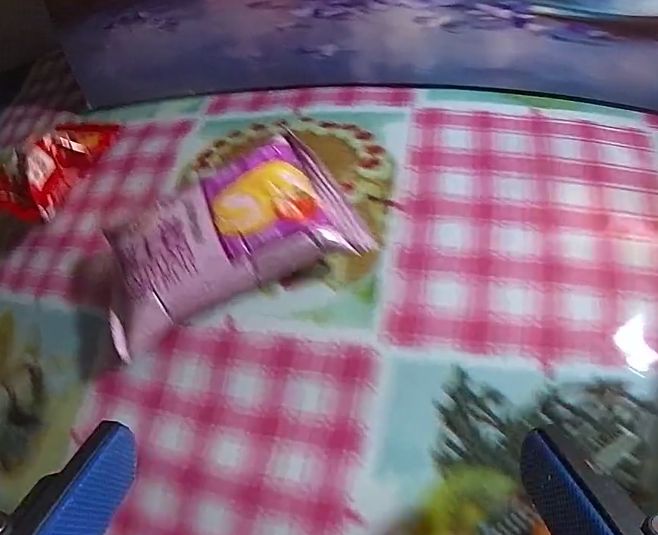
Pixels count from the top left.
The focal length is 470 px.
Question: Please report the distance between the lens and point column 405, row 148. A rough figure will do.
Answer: In this image, the depth of point column 405, row 148 is roughly 21 centimetres.

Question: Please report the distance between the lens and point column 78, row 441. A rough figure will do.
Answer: In this image, the depth of point column 78, row 441 is roughly 17 centimetres.

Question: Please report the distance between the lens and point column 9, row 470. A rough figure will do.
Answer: In this image, the depth of point column 9, row 470 is roughly 17 centimetres.

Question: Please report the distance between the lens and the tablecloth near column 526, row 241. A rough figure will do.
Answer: In this image, the depth of the tablecloth near column 526, row 241 is roughly 17 centimetres.

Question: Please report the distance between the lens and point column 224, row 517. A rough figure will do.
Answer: In this image, the depth of point column 224, row 517 is roughly 15 centimetres.

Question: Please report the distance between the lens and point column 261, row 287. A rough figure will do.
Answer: In this image, the depth of point column 261, row 287 is roughly 19 centimetres.

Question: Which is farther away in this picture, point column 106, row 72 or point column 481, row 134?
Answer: When point column 106, row 72 and point column 481, row 134 are compared by camera distance, the farther is point column 106, row 72.

